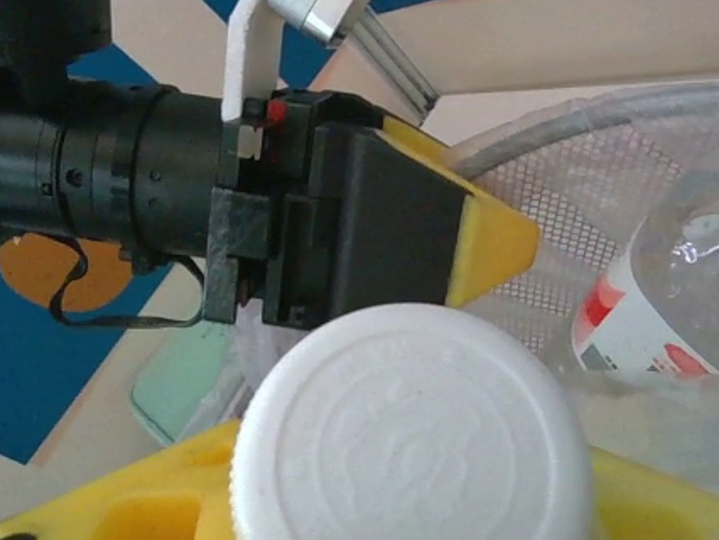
- Under 0.4 metres from the camera, the spot at pixel (387, 56)? Yes or no?
= No.
- So which is further, the spot at pixel (321, 292) or the spot at pixel (93, 291)?
= spot at pixel (93, 291)
- Tell which is farther away: the spot at pixel (444, 64) or the spot at pixel (618, 183).
= spot at pixel (444, 64)
